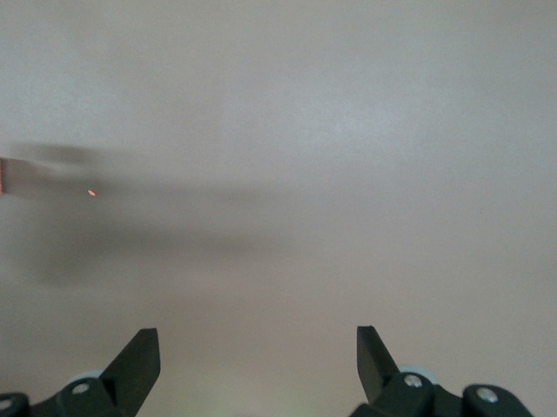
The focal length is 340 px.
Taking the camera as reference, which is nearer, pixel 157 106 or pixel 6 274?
pixel 157 106

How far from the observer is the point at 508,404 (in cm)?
9.2

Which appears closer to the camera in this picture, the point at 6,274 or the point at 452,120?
the point at 452,120

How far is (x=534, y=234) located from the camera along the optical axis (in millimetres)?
603

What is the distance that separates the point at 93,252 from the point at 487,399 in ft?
2.241

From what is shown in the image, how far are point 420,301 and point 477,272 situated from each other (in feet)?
0.379

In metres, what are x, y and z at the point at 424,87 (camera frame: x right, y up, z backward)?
(0.242, 0.207, -0.563)

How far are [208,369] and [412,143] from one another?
22.94 inches

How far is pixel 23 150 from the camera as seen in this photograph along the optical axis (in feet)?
1.981

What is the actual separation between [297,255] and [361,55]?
365 millimetres

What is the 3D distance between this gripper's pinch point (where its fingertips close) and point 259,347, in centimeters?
54.1

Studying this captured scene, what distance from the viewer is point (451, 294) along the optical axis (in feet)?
2.062

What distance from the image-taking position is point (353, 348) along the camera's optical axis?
65.6 cm

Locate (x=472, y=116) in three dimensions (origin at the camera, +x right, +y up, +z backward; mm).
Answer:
(326, 159, -569)

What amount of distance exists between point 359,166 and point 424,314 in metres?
0.311

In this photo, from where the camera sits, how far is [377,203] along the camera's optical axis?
0.602 metres

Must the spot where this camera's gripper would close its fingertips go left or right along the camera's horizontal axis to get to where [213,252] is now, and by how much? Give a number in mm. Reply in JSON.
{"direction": "left", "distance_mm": 114}

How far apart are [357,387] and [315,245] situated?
1.012 ft

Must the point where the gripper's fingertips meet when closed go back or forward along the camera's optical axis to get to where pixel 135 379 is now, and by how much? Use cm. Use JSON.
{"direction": "back", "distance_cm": 3.9}

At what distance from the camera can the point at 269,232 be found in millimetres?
618

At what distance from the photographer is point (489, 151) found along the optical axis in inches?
22.79

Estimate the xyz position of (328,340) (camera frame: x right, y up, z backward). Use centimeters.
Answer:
(9.3, -25.6, -65.4)

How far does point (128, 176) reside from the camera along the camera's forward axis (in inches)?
23.91

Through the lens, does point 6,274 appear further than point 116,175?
Yes

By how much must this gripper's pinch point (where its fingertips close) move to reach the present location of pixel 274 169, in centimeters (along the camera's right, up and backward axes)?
(0.0, 13.1, -43.3)
